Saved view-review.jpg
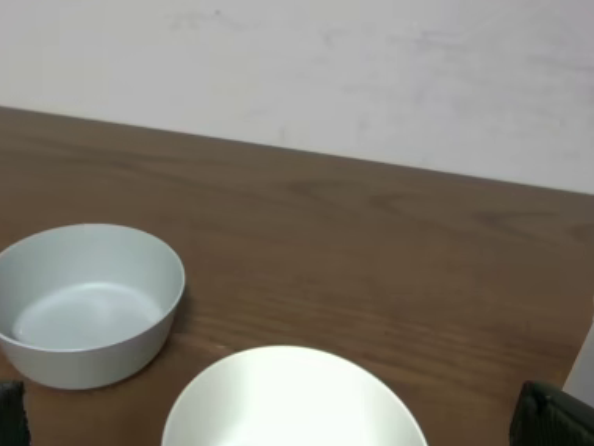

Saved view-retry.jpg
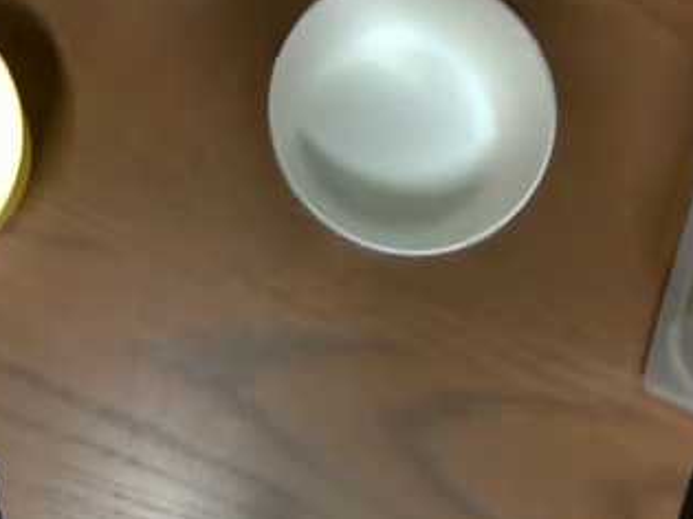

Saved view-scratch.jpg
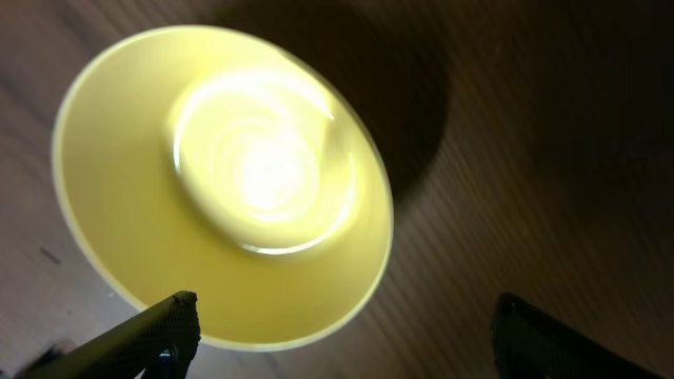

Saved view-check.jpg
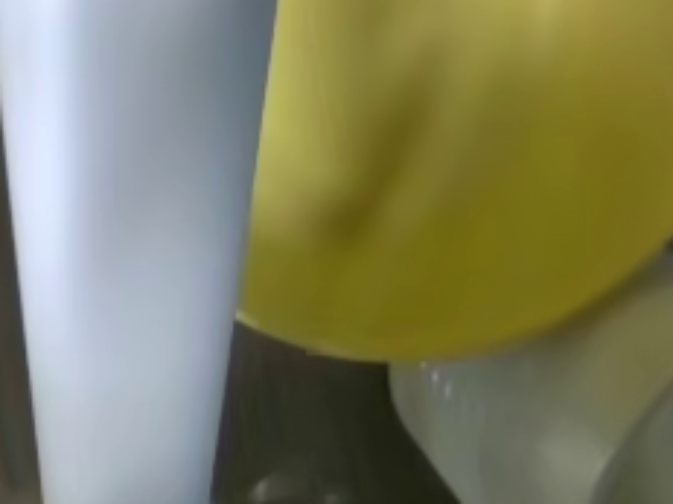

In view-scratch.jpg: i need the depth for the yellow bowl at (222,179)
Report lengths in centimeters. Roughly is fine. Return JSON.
{"answer_cm": 16}
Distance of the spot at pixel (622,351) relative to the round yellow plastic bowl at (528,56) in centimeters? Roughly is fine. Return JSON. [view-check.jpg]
{"answer_cm": 6}
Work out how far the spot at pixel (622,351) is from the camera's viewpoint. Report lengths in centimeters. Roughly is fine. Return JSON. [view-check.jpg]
{"answer_cm": 17}
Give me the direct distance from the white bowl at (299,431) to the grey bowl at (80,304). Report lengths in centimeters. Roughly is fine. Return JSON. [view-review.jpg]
{"answer_cm": 17}
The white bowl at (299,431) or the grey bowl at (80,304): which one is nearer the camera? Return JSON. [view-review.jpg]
{"answer": "white bowl"}
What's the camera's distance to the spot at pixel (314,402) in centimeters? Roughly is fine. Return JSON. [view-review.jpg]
{"answer_cm": 28}
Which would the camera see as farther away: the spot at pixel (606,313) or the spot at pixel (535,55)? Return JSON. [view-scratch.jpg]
{"answer": "spot at pixel (606,313)"}
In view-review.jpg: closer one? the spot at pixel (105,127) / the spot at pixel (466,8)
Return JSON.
{"answer": "spot at pixel (466,8)"}
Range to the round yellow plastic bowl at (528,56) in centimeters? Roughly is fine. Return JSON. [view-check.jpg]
{"answer_cm": 19}
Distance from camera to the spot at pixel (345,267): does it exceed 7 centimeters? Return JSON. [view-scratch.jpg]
{"answer": true}
